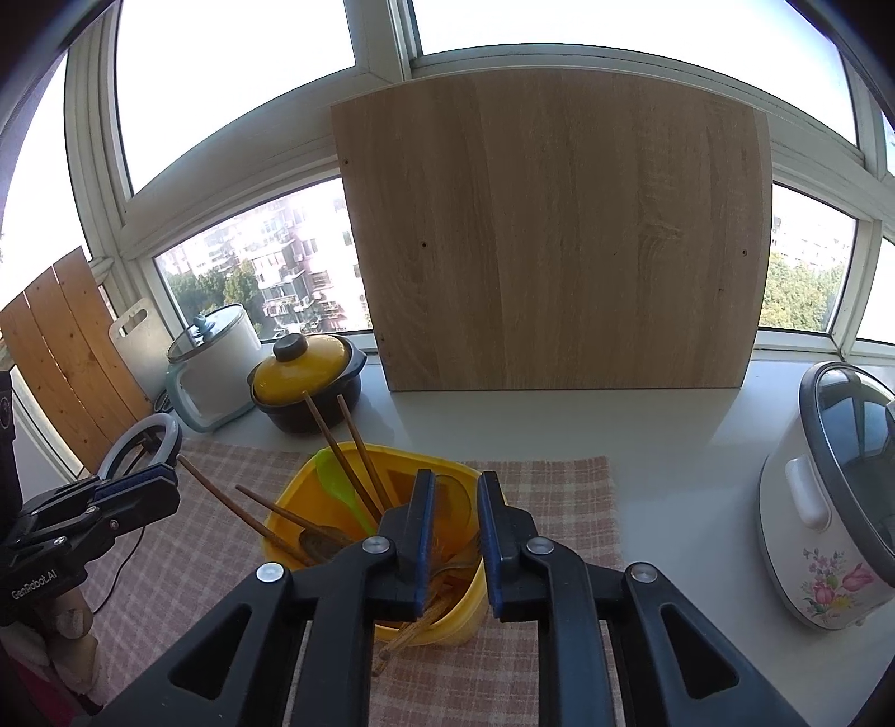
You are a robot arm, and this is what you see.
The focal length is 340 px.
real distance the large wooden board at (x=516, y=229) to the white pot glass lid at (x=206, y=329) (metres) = 0.510
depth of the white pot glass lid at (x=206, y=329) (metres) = 0.472
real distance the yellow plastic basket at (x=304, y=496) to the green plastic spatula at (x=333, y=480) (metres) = 0.026
